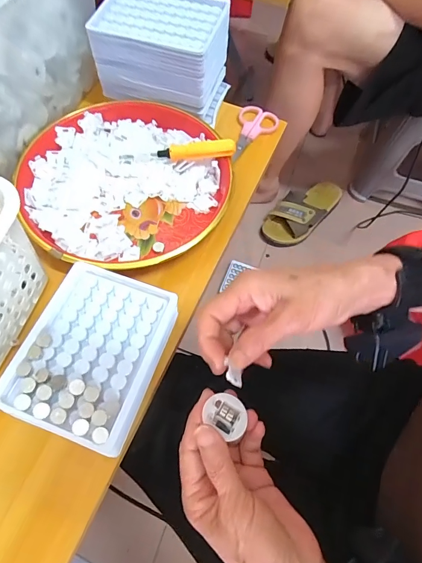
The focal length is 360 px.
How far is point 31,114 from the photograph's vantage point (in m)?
0.381

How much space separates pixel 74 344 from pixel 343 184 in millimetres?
1176

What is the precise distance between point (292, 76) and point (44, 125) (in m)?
0.510

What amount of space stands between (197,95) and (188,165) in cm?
8.0

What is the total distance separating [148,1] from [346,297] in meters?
0.390

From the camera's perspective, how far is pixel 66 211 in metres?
0.365

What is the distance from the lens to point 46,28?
0.377 m

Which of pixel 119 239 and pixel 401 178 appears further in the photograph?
pixel 401 178

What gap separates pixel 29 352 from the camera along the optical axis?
270 mm

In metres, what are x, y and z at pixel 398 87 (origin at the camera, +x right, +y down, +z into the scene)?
(0.358, -0.371, 0.709)

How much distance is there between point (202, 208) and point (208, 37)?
7.07 inches

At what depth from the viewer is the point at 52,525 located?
0.264 metres

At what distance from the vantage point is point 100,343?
284 mm

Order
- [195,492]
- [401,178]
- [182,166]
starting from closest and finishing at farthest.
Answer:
[195,492]
[182,166]
[401,178]

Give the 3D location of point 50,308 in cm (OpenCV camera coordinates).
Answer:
(-13.3, 2.2, 29.4)

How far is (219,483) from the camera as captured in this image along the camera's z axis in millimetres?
224

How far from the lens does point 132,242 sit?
36.1 centimetres

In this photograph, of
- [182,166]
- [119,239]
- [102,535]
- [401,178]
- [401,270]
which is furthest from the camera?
[401,178]

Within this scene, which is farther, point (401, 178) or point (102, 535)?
point (401, 178)

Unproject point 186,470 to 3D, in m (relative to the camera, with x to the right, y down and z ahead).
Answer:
(-0.017, 0.133, 0.248)

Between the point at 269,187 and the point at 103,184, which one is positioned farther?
the point at 269,187

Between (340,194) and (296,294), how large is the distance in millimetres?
859

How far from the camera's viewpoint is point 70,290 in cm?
30.6
